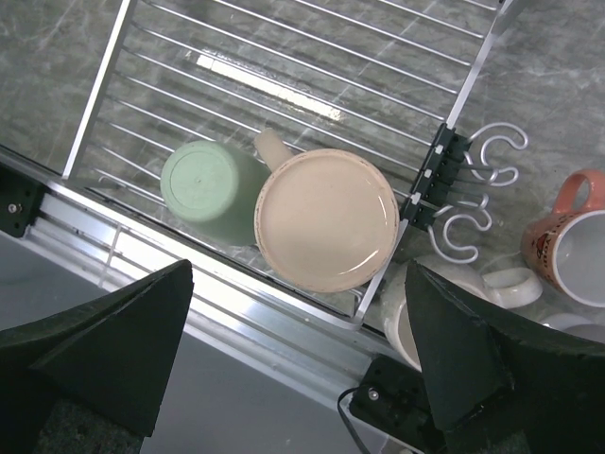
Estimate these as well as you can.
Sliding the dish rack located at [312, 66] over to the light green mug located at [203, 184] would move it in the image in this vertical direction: down.
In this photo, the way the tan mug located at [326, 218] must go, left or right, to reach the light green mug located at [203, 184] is left.
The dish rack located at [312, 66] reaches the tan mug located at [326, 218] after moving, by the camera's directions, 0.6cm to the right, 15.0cm down and 16.9cm back.
